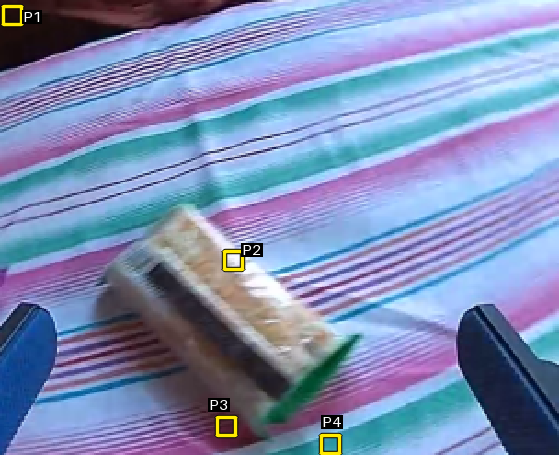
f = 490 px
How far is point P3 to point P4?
around 4.2 cm
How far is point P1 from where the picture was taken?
around 35.1 cm
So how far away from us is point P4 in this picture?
around 18.3 cm
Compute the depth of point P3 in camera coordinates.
around 18.9 cm
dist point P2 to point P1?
around 31.9 cm
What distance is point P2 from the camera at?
around 21.0 cm
